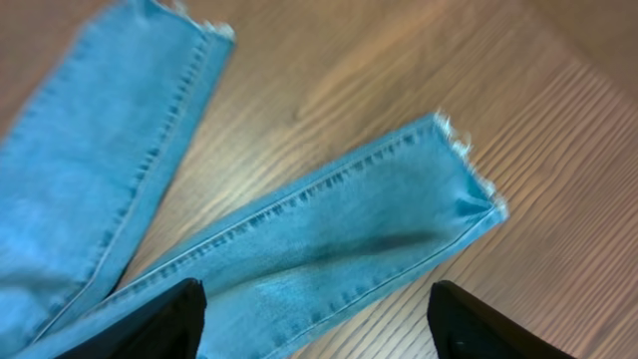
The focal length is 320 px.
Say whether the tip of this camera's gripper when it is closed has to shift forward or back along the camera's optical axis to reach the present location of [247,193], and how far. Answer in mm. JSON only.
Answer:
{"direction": "forward", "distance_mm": 224}

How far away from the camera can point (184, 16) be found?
32.8cm

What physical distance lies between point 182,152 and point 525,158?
1.134 ft

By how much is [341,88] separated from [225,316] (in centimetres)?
25.2

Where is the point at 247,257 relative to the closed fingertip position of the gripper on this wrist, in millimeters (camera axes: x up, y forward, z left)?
(-43, 220, 66)

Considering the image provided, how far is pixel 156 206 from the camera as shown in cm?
31.6

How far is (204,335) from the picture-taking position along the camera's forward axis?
310 mm

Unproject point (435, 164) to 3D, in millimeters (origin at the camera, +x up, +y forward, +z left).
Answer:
(14, 324, -119)

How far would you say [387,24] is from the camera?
0.332 metres

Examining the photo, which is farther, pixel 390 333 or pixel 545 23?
pixel 545 23

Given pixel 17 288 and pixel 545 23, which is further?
pixel 545 23

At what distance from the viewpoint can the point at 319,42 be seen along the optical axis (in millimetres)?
329

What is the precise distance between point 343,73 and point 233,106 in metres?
0.115

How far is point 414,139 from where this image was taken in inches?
12.80

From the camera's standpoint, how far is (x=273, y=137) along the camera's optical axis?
12.70 inches

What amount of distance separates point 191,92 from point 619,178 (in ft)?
1.456

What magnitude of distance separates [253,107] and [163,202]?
129 mm

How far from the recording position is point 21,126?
1.041ft

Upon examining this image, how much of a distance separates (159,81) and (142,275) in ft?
0.632

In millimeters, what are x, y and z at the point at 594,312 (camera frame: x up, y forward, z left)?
(-134, 320, -278)

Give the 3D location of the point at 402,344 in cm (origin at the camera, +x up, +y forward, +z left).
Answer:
(-16.2, 31.4, -8.4)

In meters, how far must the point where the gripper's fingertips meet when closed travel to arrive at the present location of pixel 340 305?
0.238

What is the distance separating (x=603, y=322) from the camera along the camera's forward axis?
1.049ft

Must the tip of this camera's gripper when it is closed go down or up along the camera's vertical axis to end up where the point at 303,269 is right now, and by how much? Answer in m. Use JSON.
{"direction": "down", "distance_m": 0.055}
